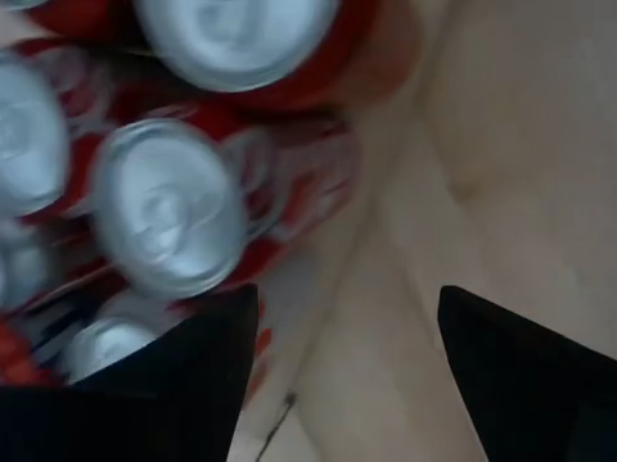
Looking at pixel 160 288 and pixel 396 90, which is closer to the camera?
pixel 160 288

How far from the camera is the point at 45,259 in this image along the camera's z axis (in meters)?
0.16

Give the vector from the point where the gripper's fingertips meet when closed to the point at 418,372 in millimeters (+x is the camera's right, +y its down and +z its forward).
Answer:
(67, 81, 184)

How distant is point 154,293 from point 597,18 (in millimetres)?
242

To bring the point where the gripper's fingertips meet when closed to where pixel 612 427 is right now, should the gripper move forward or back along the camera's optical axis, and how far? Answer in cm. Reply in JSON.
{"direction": "back", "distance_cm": 5.6}

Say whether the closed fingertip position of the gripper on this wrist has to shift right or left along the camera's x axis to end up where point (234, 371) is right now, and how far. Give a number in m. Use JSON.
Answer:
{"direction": "left", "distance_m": 0.026}

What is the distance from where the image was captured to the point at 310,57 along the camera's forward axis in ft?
0.33

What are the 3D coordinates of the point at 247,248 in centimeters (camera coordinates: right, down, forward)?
(-1.7, 0.5, 11.9)

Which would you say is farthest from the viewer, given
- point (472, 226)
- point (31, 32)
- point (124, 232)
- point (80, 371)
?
point (31, 32)

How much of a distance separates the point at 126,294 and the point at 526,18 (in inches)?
9.25

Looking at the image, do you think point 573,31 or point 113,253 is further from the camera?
point 573,31

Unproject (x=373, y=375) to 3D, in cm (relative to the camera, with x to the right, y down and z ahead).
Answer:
(4.8, 10.7, 30.7)

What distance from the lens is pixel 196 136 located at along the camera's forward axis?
11.3 cm

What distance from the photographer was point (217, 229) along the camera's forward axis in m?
0.11

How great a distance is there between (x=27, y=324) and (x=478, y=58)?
26.6 centimetres

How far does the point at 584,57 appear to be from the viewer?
21.2 centimetres

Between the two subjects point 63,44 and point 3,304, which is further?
point 3,304

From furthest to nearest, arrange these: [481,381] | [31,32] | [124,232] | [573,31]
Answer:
[31,32] → [573,31] → [124,232] → [481,381]

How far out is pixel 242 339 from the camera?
0.09m

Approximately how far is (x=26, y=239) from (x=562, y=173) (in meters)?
0.26

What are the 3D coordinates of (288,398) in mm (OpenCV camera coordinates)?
(-16, 138, 341)

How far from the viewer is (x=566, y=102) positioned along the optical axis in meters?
0.22

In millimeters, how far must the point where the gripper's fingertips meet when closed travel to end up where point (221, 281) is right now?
38

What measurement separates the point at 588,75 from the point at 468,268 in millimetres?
124

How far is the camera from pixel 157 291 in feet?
0.42

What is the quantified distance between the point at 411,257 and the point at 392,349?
72 millimetres

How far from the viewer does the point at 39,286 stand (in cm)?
16.3
